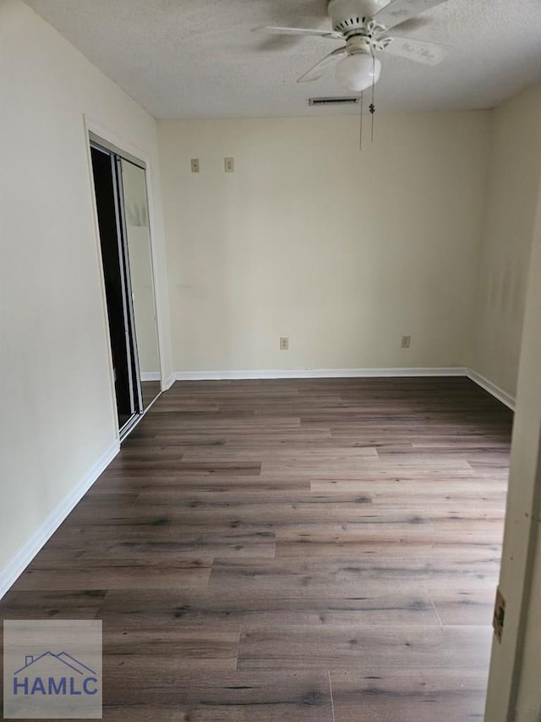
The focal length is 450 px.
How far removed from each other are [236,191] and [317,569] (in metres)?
3.47

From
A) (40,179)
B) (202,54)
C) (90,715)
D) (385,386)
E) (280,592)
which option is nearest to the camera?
(90,715)

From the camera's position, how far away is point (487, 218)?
13.8 ft

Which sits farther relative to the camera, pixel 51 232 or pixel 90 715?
pixel 51 232

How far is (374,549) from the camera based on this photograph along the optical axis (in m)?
2.07

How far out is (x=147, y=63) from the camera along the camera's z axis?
2818mm

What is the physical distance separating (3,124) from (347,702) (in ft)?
8.31

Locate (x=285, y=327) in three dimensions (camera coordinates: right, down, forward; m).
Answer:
(0.15, -0.34, 4.58)

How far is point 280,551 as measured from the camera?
207 cm

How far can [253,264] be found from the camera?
4441 mm

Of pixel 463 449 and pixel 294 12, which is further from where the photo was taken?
pixel 463 449

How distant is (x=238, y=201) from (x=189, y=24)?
1985 millimetres

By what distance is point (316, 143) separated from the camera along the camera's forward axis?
4168 millimetres

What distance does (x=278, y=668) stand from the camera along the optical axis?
151 centimetres

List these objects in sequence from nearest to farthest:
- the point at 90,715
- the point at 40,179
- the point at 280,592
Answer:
the point at 90,715 < the point at 280,592 < the point at 40,179

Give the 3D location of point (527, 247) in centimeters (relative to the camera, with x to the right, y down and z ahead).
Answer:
(202, -89, 353)

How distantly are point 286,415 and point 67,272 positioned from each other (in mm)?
1992

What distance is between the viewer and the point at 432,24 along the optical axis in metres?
2.39

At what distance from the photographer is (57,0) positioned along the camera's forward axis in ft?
6.83

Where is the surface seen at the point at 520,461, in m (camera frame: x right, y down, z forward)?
(0.32, 0.13, 0.57)

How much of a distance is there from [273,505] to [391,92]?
3196 mm

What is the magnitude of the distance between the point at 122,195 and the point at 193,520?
2408mm

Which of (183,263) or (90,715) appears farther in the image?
(183,263)
